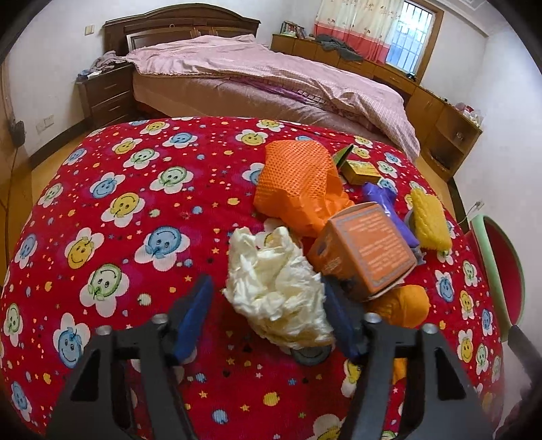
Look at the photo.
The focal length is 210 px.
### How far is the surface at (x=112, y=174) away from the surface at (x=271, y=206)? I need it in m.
0.168 metres

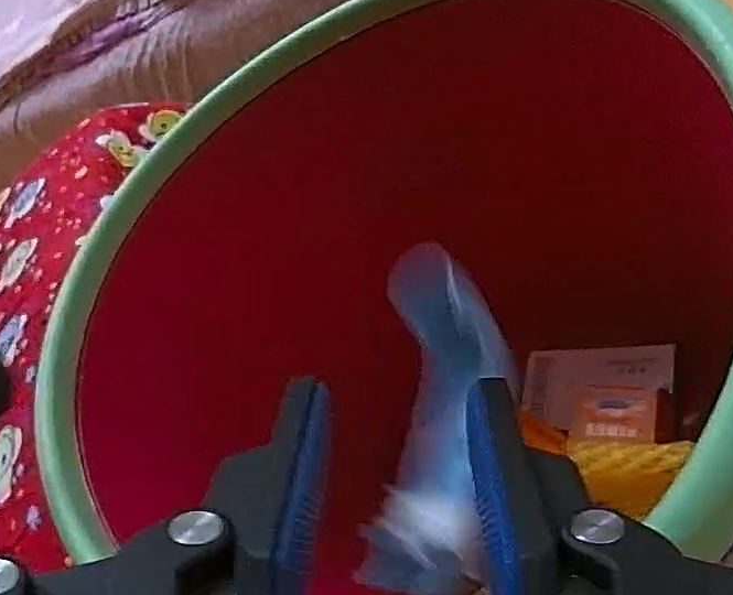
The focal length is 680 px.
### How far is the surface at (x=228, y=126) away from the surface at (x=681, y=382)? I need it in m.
0.260 metres

